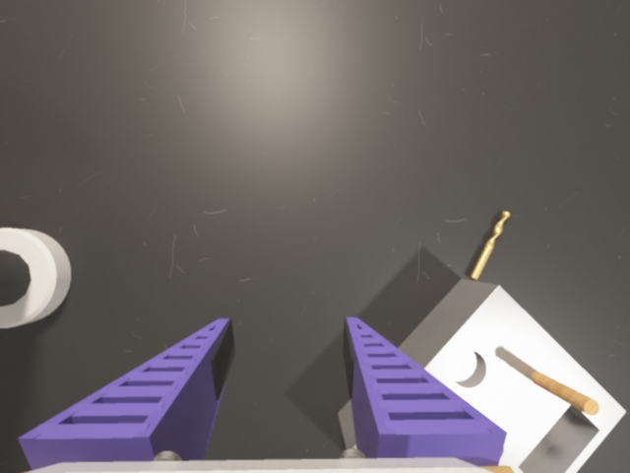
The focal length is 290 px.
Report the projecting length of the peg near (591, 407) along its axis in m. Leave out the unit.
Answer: 0.045
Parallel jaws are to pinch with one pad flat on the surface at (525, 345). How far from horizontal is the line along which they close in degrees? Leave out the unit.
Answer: 90
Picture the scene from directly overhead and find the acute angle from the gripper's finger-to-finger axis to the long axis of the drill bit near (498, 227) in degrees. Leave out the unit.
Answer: 61
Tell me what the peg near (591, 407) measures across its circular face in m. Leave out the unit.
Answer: 0.011
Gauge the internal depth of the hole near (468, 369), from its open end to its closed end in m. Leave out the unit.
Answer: 0.007
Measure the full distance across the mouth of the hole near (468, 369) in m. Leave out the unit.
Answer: 0.032
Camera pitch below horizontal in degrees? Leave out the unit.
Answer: 86
